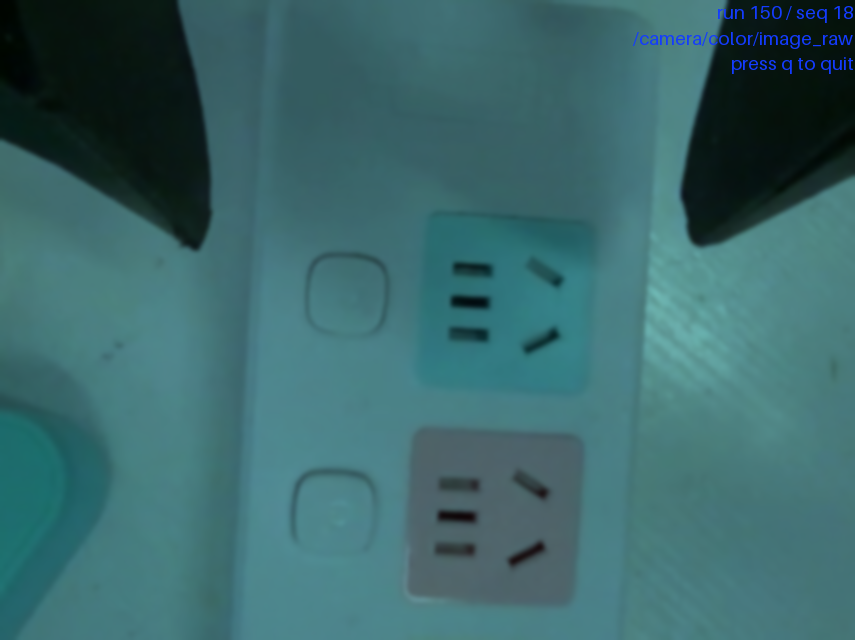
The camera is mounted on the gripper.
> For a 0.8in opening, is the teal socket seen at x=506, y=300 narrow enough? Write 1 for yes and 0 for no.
0
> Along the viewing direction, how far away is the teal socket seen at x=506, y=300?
Approximately 6.7in.
